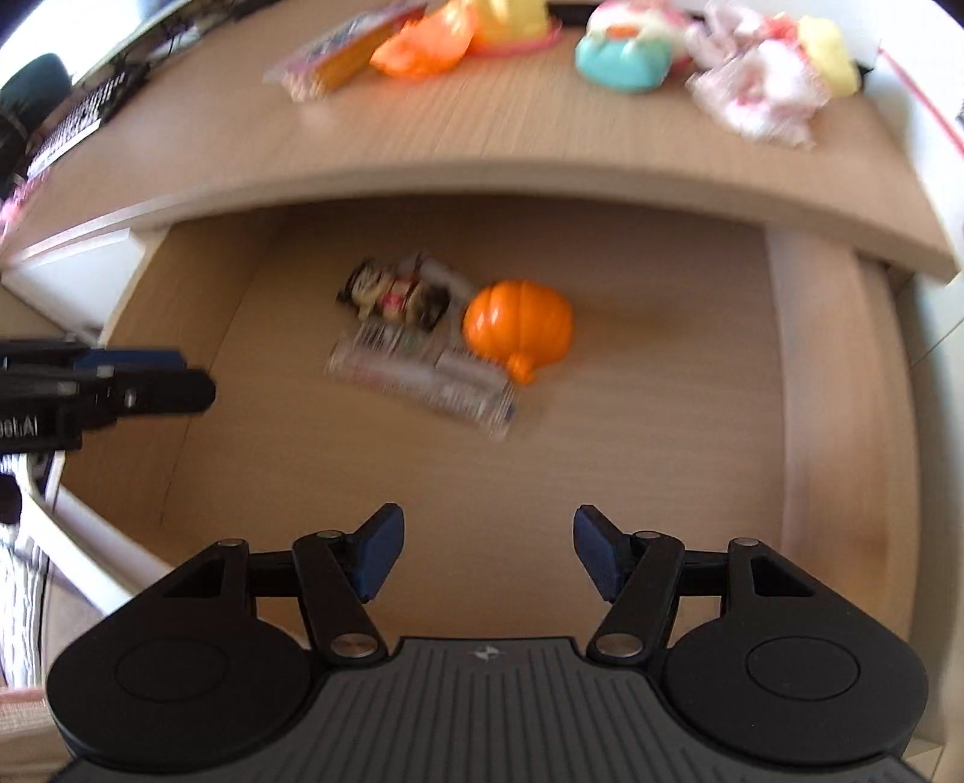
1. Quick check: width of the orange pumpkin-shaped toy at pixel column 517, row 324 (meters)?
About 0.063 m
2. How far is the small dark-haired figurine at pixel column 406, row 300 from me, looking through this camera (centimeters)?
About 28.9 cm
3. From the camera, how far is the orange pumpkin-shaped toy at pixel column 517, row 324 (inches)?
About 9.9 in
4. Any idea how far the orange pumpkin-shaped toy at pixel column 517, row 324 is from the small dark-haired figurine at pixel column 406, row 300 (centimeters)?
About 8.4 cm
